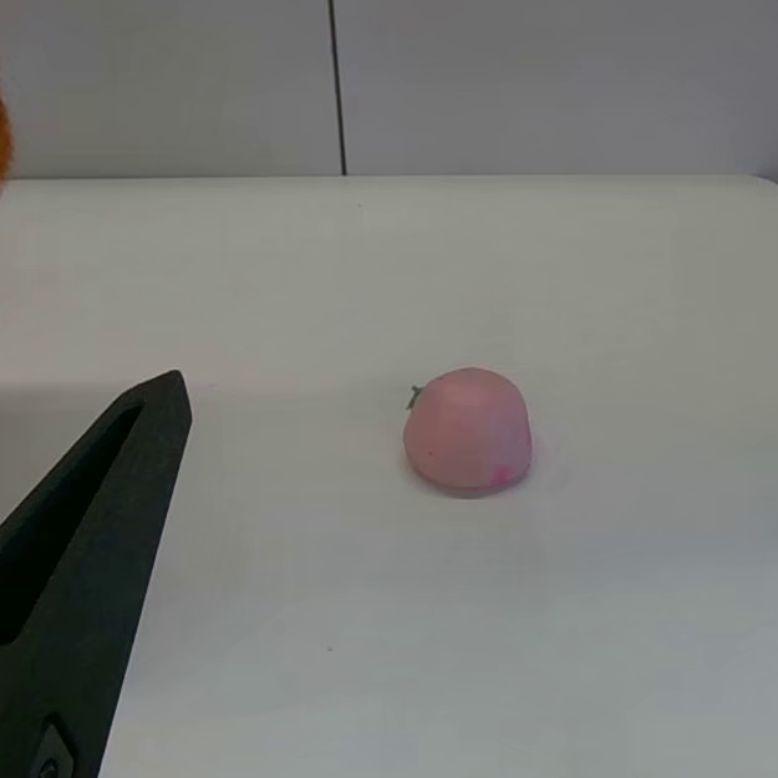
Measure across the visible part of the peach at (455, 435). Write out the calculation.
Real size ≈ 6.3 cm
Edges: (404, 445), (530, 422)
Size in the image = √((530 - 404)² + (445 - 422)²) = 128 px
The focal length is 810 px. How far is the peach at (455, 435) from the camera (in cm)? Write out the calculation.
Distance = focal length × real size / size in the image = 810 × 6.3 / 128 = 39.9 cm
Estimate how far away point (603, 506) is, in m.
0.398
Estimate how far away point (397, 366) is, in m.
0.498
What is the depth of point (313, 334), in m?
0.528
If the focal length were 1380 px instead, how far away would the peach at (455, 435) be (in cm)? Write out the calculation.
Distance = focal length × real size / size in the image = 1380 × 6.3 / 128 = 67.9 cm
